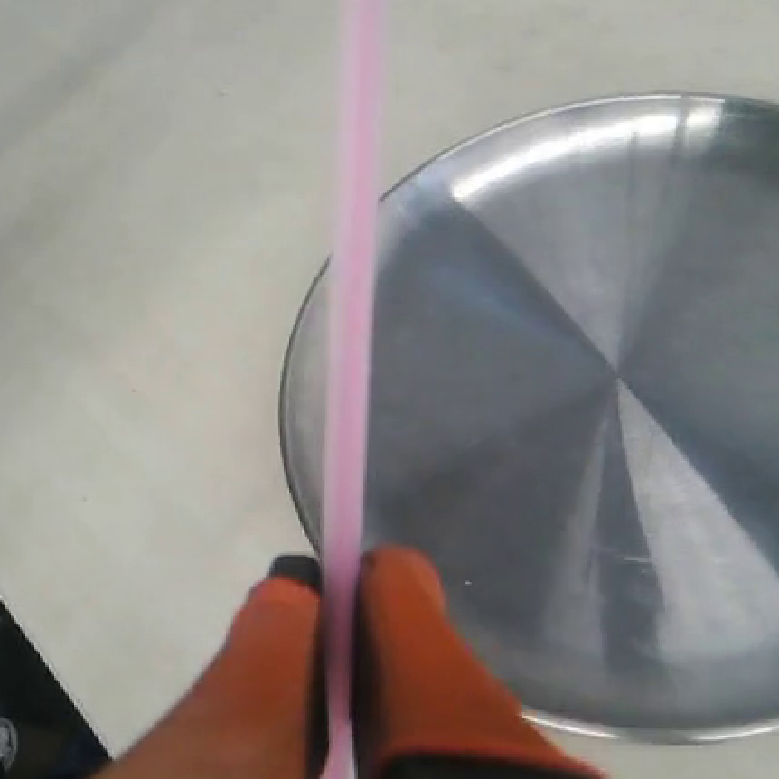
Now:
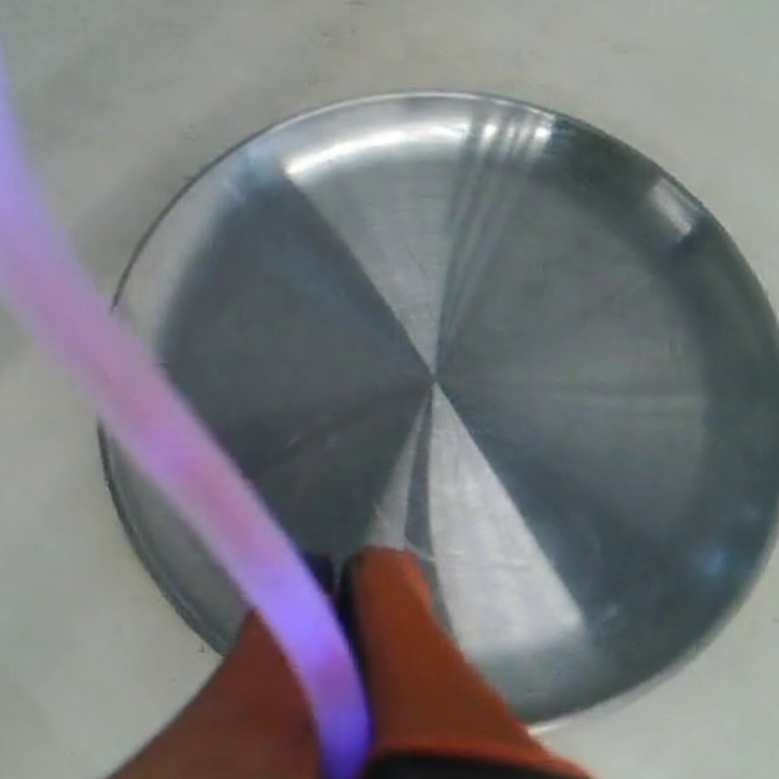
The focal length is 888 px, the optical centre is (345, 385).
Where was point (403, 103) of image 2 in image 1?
[572, 114]
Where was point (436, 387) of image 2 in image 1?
[621, 385]
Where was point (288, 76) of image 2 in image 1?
[458, 112]
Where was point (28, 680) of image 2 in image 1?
hidden
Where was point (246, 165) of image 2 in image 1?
[417, 192]
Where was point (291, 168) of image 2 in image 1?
[459, 191]
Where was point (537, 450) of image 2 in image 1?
[742, 443]
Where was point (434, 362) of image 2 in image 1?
[618, 360]
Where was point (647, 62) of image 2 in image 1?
out of view
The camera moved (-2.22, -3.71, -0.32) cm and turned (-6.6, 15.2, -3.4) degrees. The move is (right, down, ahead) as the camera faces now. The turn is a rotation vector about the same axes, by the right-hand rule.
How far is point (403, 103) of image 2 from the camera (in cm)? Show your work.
Same point in image 1: (572, 114)
Lens distortion: small
With the camera's turn undone = (572, 114) rotated by (6.6, -15.2, 3.4) degrees = (355, 16)
Parallax in y = 16 - 103 = -87 px
Pixels from centre = 16 - 385 = -369 px
Depth = (focal length × move down - pixels from centre × move ahead) / parallax = (888 × (-3.71) - (-369) × (-0.32)) / (-87) = (-3294.48 - 118.08) / (-87) = -3412.56 / (-87) = 39.2 cm
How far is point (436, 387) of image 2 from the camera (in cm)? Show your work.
Same point in image 1: (621, 385)
Lens distortion: small
With the camera's turn undone = (621, 385) rotated by (6.6, -15.2, 3.4) degrees = (380, 293)
Parallax in y = 293 - 387 = -94 px
Pixels from centre = 293 - 385 = -92 px
Depth = (focal length × move down - pixels from centre × move ahead) / parallax = (888 × (-3.71) - (-92) × (-0.32)) / (-94) = (-3294.48 - 29.44) / (-94) = -3323.92 / (-94) = 35.4 cm
